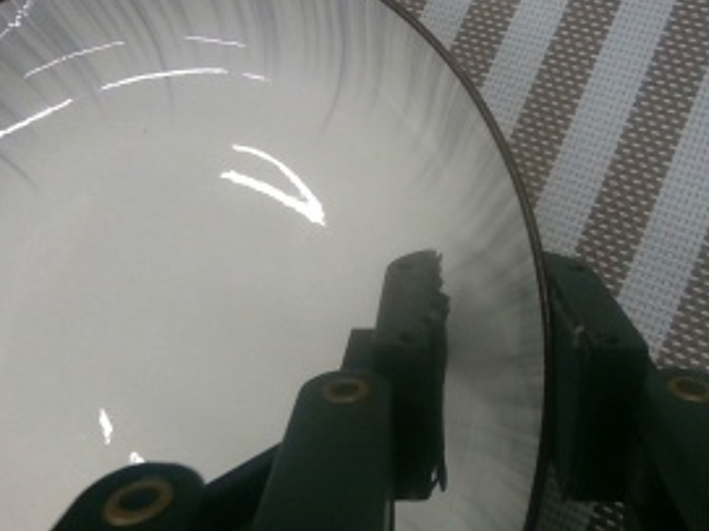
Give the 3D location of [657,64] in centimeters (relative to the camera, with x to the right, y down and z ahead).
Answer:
(6.6, -4.4, 11.5)

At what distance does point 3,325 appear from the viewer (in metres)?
0.148

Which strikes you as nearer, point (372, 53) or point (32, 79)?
point (372, 53)

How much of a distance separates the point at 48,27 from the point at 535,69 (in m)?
0.117

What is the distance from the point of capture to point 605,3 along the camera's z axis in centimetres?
12.2

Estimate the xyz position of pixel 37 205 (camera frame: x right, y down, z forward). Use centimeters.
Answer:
(-7.7, -1.5, 15.0)

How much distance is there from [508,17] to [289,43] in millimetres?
52

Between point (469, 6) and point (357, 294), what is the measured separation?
0.081m

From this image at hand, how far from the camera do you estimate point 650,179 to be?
11.1 centimetres

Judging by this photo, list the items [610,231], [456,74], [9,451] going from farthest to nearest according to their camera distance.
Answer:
[9,451], [610,231], [456,74]

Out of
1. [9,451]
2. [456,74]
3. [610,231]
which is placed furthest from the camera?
[9,451]

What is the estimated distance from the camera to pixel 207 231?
4.98 inches

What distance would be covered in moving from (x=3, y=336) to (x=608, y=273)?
0.140 metres

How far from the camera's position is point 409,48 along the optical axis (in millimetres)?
104

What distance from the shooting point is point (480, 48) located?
5.20 inches

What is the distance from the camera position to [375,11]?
108mm

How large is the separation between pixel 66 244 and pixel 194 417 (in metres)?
0.060

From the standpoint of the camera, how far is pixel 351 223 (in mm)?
106

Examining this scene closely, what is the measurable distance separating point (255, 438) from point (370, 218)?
0.147ft

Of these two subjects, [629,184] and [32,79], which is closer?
[629,184]

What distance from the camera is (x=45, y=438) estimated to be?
0.133 m

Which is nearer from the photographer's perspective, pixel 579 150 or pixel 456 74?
pixel 456 74

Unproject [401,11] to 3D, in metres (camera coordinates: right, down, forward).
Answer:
(0.009, -0.046, 0.103)
